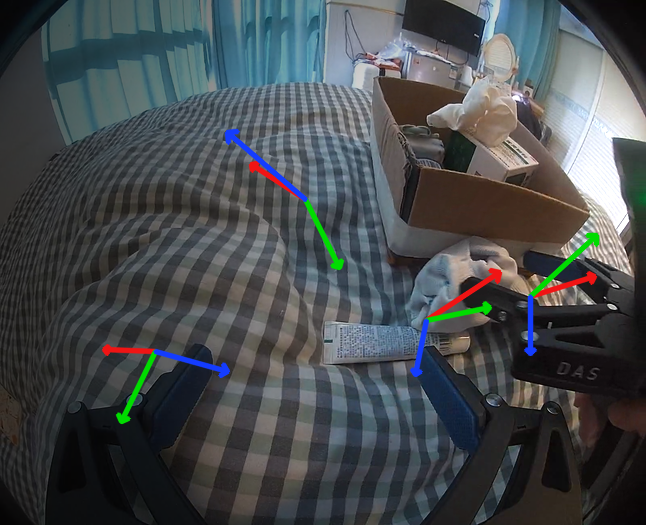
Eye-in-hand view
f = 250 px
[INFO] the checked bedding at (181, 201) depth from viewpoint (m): 0.20
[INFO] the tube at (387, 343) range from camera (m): 0.17
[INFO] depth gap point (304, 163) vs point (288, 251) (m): 0.05
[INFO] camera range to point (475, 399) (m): 0.07
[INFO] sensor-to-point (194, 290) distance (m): 0.14
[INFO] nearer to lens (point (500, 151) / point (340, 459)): point (340, 459)
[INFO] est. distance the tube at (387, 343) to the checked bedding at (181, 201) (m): 0.21
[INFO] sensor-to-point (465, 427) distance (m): 0.06
